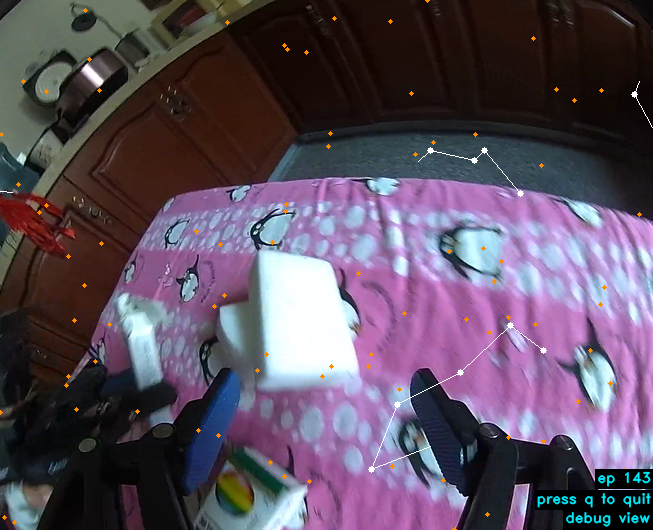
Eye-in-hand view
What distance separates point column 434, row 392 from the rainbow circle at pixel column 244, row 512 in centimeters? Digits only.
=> 14.6
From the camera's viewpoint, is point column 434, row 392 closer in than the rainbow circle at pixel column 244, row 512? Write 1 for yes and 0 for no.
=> 1
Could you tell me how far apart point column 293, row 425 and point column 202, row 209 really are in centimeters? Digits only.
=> 32.3
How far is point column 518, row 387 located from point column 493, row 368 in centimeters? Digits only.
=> 2.1
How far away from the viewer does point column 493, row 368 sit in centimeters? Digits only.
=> 14.3
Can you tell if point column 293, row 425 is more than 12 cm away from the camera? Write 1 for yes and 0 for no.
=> 1
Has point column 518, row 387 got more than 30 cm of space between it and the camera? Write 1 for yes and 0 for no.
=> 0
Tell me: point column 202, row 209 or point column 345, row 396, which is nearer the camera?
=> point column 345, row 396
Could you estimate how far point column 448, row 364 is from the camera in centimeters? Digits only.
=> 15.7
